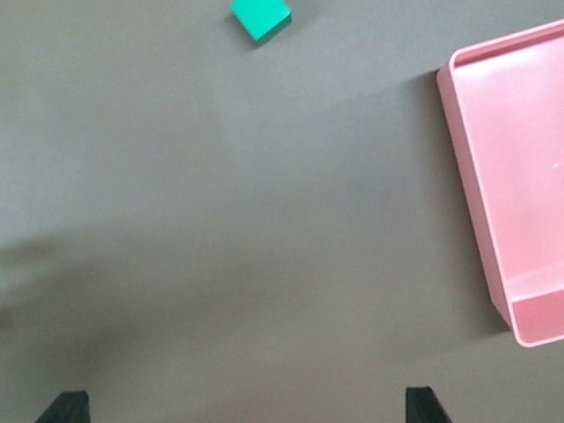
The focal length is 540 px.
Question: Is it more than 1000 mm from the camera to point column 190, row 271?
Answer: no

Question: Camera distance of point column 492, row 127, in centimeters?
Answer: 63.0 cm

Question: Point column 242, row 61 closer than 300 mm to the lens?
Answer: no

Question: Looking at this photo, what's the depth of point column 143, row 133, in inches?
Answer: 25.7 in

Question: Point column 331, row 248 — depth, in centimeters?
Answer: 66.5 cm

